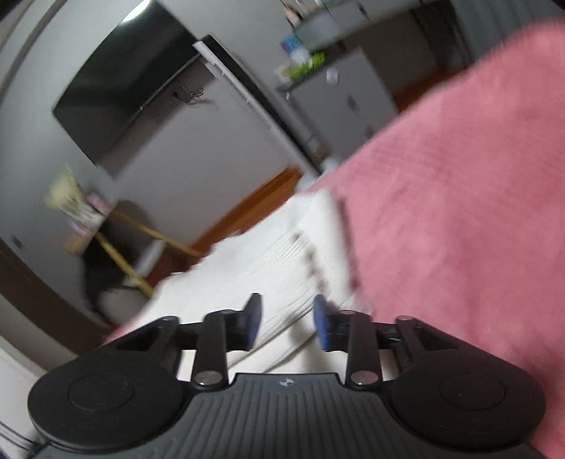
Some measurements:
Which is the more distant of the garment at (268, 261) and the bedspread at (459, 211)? the garment
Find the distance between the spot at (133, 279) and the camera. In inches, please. 54 in
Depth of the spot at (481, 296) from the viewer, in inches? 5 in
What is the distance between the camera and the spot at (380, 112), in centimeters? 113 cm
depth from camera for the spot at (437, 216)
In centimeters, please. 17 cm
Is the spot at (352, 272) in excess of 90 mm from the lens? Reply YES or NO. YES
